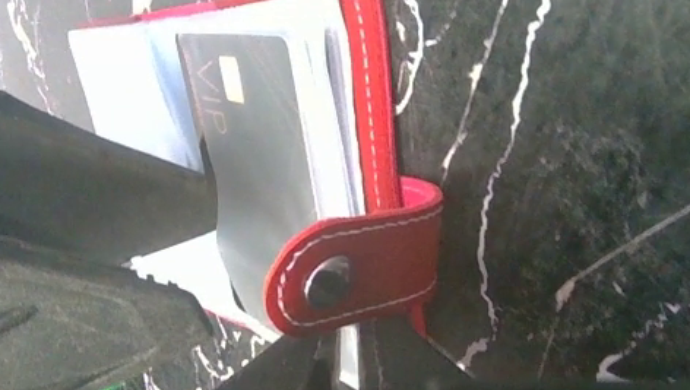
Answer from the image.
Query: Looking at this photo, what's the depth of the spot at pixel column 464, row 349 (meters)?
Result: 0.139
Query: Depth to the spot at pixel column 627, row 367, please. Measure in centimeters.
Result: 10.8
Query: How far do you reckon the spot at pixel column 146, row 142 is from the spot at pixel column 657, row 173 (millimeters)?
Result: 168
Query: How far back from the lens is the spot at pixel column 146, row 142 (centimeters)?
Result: 21.6
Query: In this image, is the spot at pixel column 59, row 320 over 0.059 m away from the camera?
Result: yes
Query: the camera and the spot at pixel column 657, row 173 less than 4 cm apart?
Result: no
